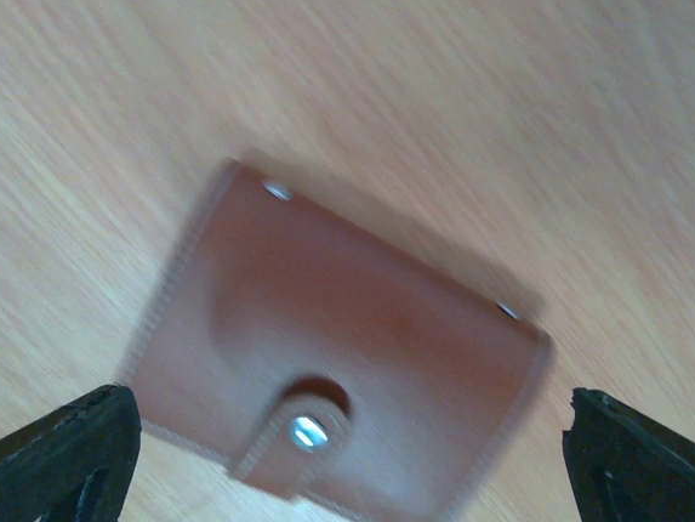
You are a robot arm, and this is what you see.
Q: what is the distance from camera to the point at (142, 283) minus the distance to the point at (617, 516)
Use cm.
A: 6.2 centimeters
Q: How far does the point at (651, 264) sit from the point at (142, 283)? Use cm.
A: 15.4 centimeters
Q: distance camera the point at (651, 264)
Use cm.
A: 14.2 centimeters
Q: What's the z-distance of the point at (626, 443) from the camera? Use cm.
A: 7.6 centimeters
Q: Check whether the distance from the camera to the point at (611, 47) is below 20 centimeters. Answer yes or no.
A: Yes
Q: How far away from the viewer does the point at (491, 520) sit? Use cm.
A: 16.0 centimeters
